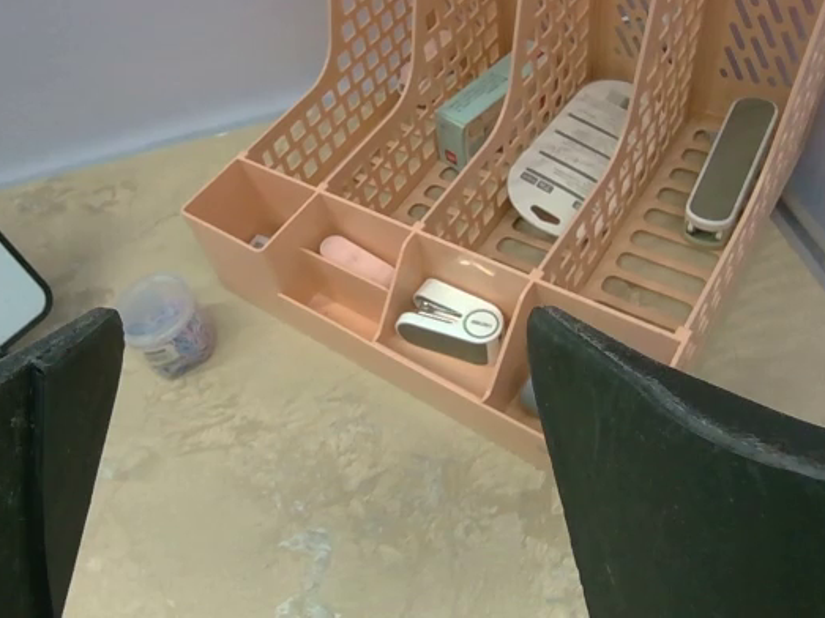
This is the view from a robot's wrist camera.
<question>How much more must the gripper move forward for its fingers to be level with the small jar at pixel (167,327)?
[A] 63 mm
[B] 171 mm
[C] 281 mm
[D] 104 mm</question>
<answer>[B] 171 mm</answer>
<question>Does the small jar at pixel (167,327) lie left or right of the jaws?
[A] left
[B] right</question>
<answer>[A] left</answer>
